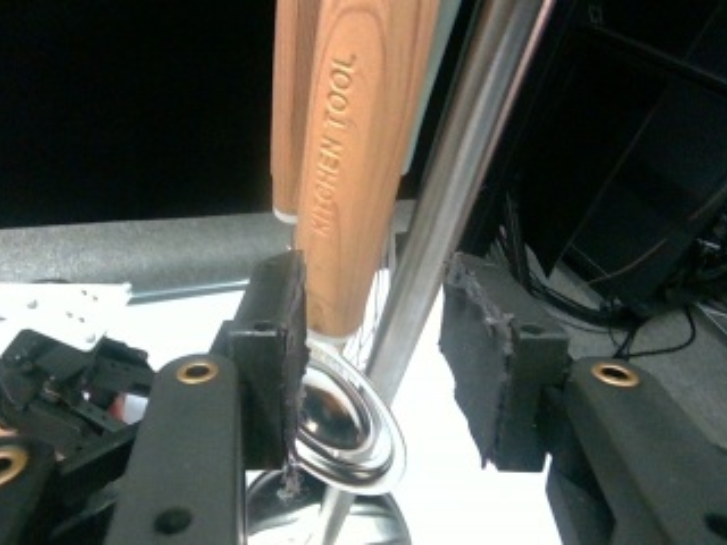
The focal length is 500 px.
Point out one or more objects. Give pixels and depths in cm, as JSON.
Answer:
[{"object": "pole", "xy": [448, 171], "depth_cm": 15.5}]

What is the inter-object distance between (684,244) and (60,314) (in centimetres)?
151.6

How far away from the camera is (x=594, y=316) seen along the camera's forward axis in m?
1.611

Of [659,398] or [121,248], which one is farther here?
[121,248]

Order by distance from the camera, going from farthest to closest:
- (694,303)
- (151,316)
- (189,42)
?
(694,303), (189,42), (151,316)

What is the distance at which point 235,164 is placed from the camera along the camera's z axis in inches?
52.53

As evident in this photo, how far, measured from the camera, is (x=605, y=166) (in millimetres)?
1275

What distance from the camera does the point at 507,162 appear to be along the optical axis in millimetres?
1445

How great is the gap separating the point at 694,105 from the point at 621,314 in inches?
25.76

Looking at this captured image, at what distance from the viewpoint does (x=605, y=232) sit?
1.564 metres

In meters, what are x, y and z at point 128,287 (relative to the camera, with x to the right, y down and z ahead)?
(-0.150, 0.009, 0.304)

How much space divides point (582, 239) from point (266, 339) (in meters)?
1.735

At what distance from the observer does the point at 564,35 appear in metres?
1.207

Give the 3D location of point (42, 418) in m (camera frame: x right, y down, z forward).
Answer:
(-0.187, 0.085, 0.272)

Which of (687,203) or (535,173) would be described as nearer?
(687,203)

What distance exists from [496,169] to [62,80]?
114.3cm

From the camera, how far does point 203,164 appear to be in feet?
4.239

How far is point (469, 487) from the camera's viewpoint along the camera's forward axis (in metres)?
0.411
